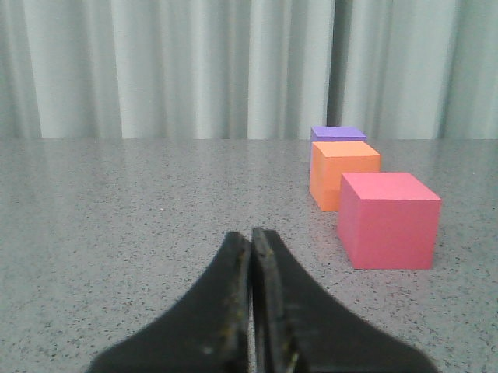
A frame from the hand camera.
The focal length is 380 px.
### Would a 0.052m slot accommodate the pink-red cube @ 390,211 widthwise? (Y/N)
N

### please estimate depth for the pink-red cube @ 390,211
0.285m

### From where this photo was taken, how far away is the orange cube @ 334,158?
0.386m

